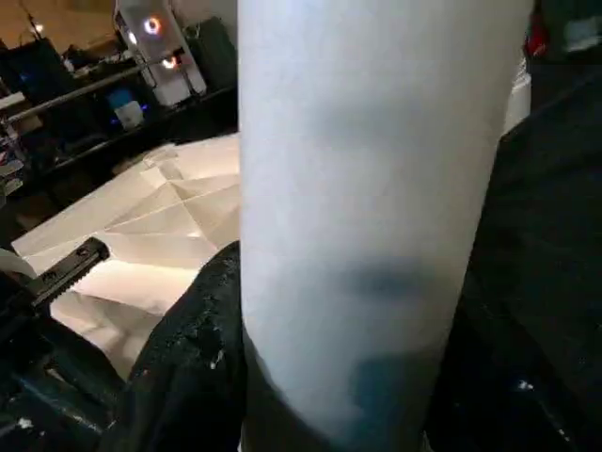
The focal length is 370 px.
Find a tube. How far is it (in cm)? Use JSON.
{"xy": [372, 101], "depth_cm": 4.8}
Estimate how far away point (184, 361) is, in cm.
6.2
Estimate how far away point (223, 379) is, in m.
0.07
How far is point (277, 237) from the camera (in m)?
0.06
